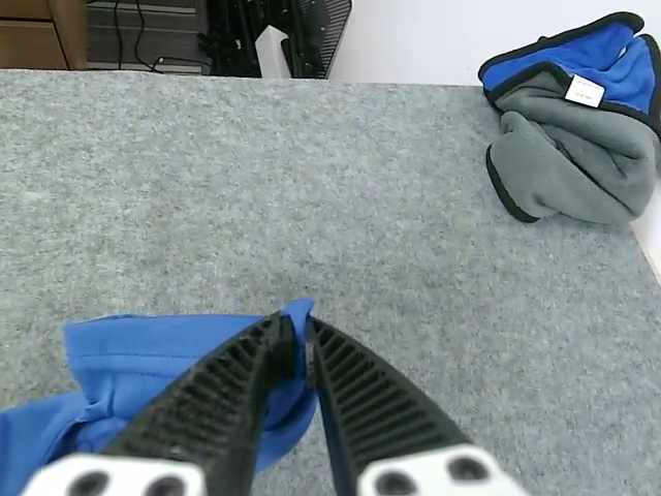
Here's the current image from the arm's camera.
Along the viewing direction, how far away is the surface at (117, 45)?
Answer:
116.1 centimetres
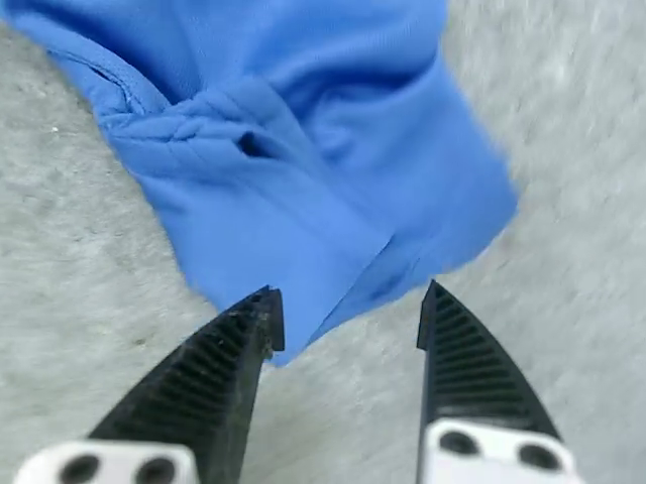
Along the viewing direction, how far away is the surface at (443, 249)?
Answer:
21.7 centimetres
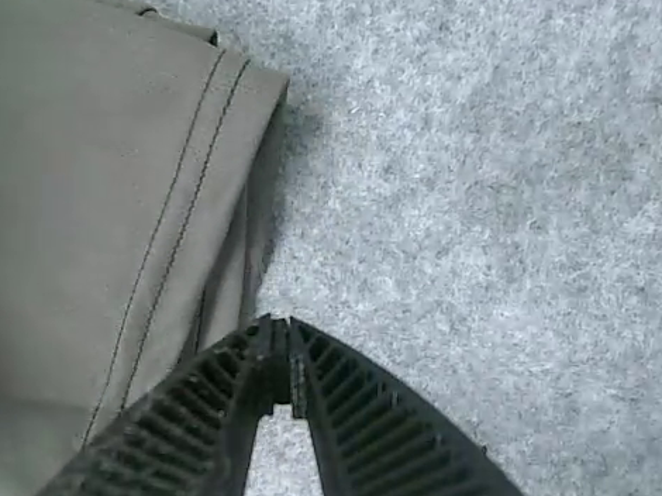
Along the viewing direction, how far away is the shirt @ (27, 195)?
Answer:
19.0 centimetres
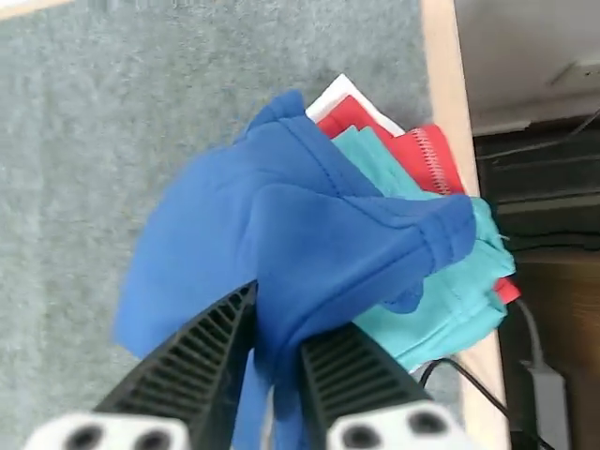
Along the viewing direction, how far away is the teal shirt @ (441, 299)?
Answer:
21.0 centimetres
